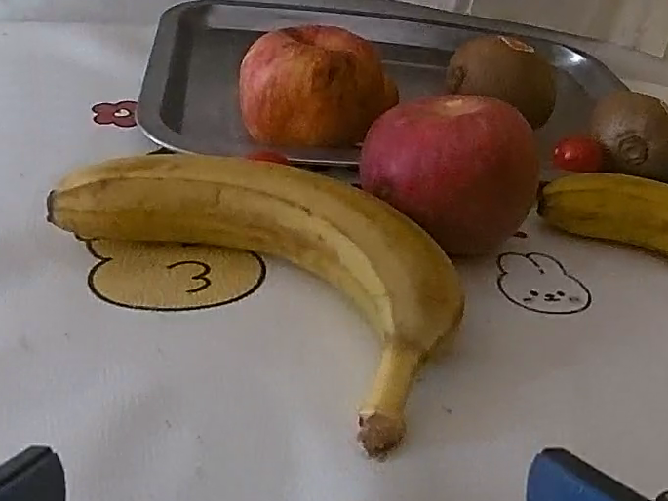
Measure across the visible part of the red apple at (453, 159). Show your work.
True size ≈ 6.5 cm
Opposite edges: (389, 111), (526, 214)
Size in the image = sqrt((526 - 389)^2 + (214 - 111)^2) = 171 px
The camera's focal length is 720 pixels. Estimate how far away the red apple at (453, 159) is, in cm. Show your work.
Distance = focal length * true size / size in the image = 720 * 6.5 / 171 = 27.4 cm
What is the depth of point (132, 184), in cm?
24.9
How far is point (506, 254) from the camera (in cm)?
29.5
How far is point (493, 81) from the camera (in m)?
0.361
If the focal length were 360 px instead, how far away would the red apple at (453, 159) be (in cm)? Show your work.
Distance = focal length * true size / size in the image = 360 * 6.5 / 171 = 13.7 cm
